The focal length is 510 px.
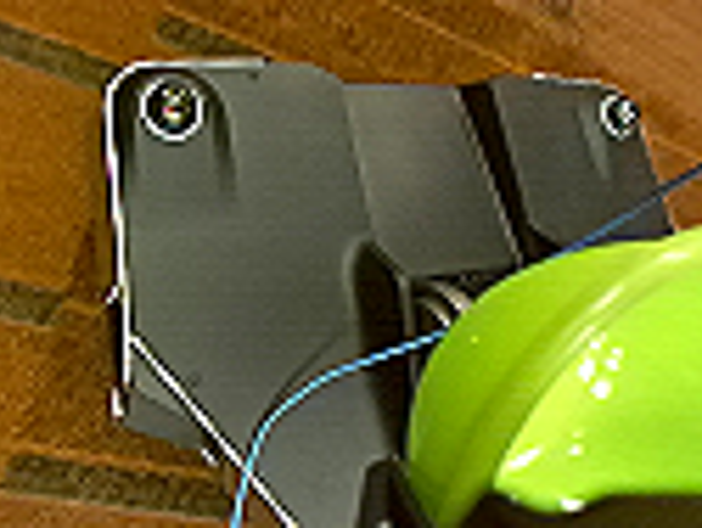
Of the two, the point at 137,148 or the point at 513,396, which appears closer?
the point at 513,396

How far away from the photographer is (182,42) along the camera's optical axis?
74.9 cm

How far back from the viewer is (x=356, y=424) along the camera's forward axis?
0.422 m

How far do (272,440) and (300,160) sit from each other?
0.249 meters

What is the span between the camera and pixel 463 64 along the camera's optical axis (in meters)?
0.956

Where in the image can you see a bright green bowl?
[620,373]

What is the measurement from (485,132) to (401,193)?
155mm

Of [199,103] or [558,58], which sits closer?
[199,103]

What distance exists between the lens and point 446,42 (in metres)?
0.943

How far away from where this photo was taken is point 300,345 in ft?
1.381

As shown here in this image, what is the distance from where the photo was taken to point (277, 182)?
458 millimetres

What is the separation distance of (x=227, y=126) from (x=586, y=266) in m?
0.394

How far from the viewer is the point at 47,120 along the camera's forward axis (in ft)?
2.178

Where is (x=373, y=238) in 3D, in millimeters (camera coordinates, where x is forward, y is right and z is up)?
(482, 21, 24)

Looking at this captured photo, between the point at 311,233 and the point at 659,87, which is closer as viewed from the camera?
the point at 311,233

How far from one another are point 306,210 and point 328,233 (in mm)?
29

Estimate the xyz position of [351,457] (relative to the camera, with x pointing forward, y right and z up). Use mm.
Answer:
(413, 0, -157)

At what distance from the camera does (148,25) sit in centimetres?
73.2
